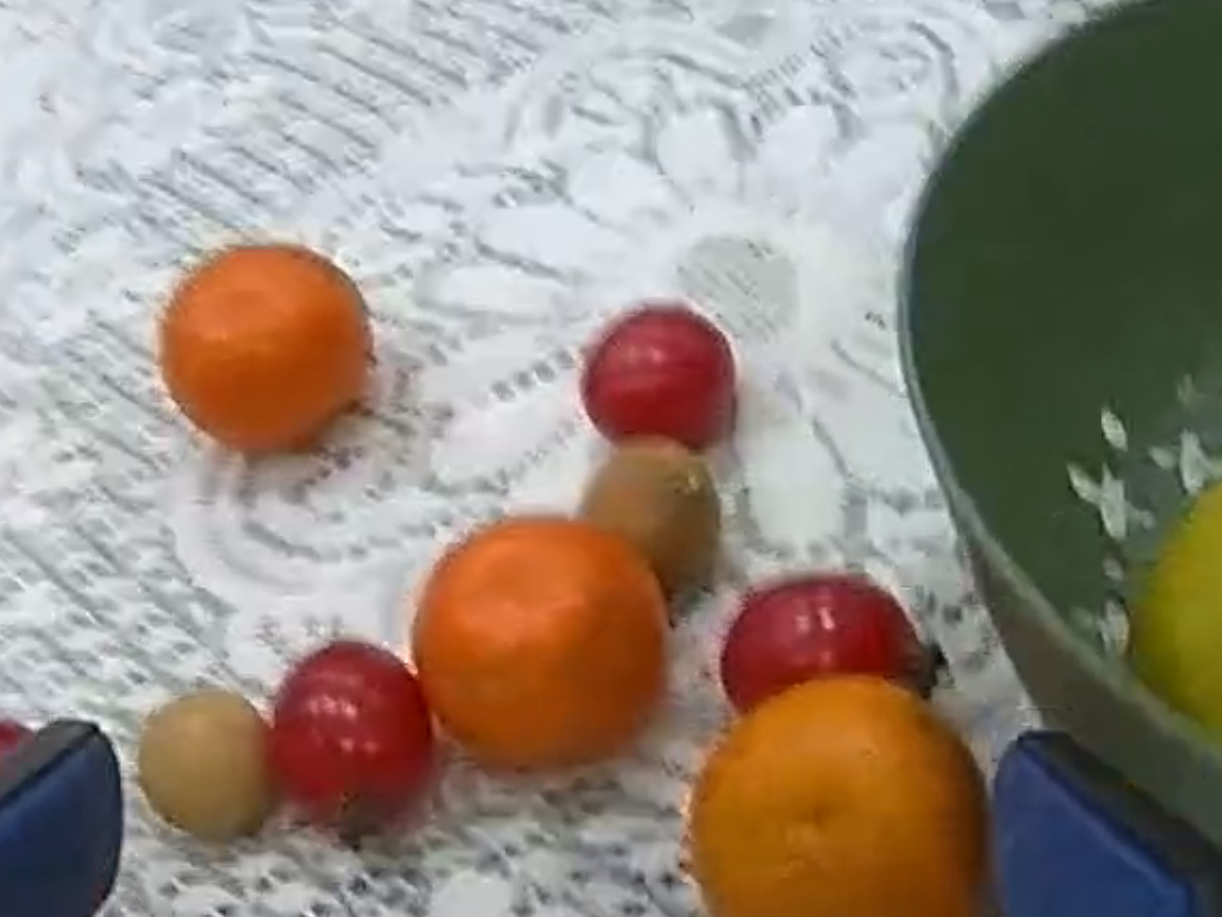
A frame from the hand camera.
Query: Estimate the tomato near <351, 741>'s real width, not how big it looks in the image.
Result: 3.0 centimeters
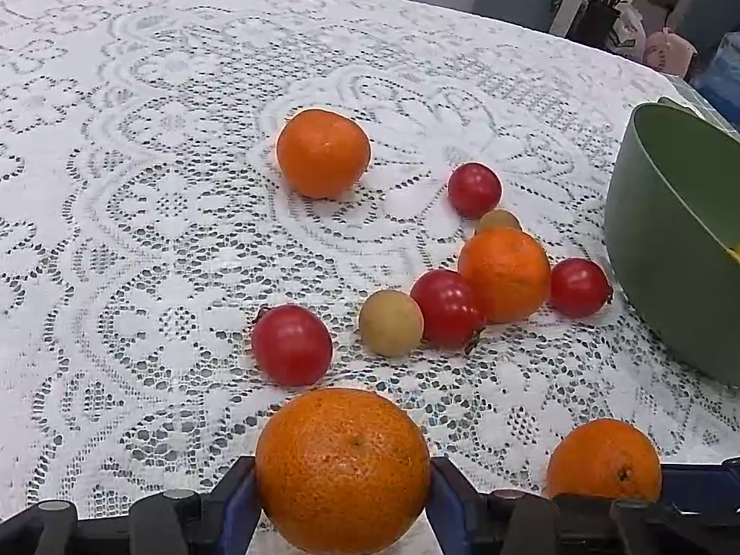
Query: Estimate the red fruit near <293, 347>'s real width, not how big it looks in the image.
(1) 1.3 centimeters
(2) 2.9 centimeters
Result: (2) 2.9 centimeters
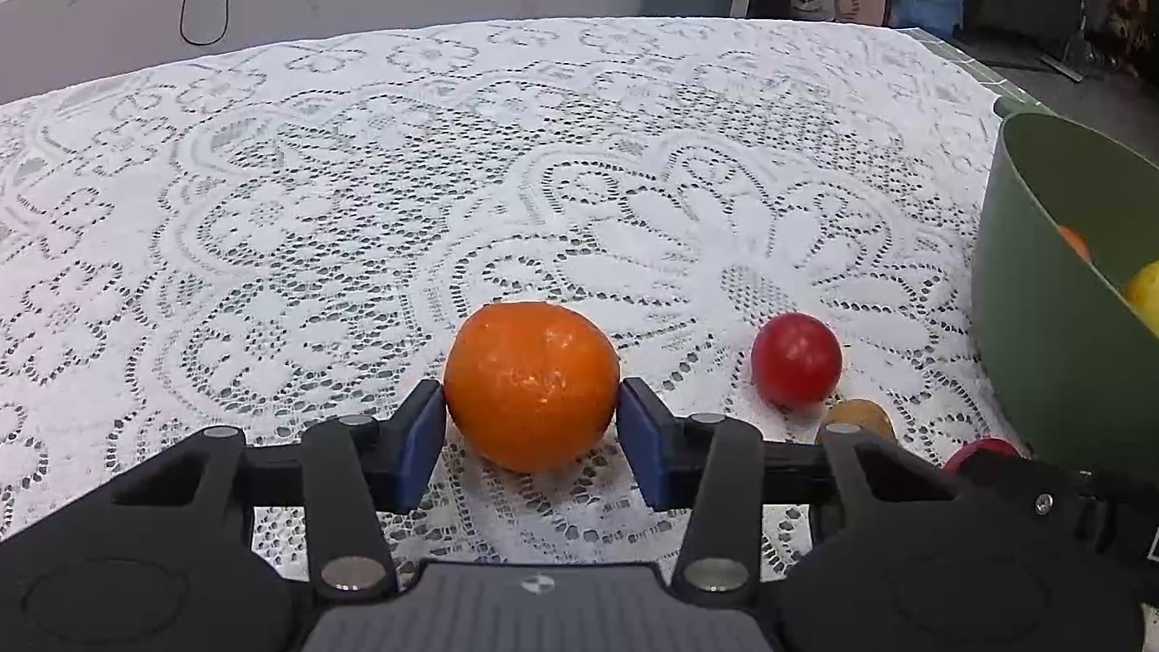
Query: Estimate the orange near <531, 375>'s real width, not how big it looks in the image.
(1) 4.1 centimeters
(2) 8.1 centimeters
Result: (1) 4.1 centimeters
